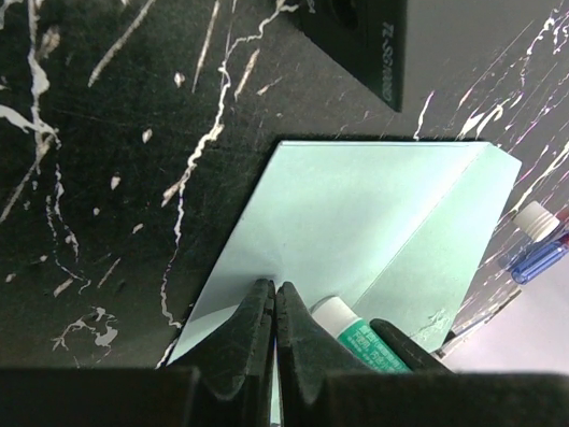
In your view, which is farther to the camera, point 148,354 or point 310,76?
point 148,354

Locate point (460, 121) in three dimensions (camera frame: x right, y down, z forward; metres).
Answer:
(0.057, -0.030, 0.151)

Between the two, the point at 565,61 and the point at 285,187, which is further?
the point at 565,61

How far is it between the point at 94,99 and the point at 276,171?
0.159 feet

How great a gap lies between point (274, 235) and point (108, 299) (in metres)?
0.046

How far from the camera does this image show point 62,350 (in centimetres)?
10.9

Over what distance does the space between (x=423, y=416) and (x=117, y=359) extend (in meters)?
0.116

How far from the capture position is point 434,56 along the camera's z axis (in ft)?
0.216

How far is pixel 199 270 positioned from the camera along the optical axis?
0.120 m

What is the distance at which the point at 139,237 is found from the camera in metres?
0.096

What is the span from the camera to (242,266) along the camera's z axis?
0.428 feet

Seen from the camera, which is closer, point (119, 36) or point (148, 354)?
point (119, 36)

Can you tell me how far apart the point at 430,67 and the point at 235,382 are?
0.054 metres

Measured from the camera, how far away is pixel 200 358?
0.270ft

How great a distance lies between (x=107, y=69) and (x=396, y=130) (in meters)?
0.085

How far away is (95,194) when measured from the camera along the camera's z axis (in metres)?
0.081

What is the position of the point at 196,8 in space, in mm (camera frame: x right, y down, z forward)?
(-13, -30, 68)

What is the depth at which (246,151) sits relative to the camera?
0.098 m

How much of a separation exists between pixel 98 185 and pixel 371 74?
0.161 ft

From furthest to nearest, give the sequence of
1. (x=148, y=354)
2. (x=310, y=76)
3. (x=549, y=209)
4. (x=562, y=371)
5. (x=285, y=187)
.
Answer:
(x=562, y=371) > (x=549, y=209) > (x=148, y=354) > (x=285, y=187) > (x=310, y=76)

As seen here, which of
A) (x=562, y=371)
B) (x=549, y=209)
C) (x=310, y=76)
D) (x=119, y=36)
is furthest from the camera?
(x=562, y=371)

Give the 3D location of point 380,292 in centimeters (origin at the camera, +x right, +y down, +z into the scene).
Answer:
(4.5, 3.7, 21.7)

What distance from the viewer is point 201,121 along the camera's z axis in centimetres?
8.4
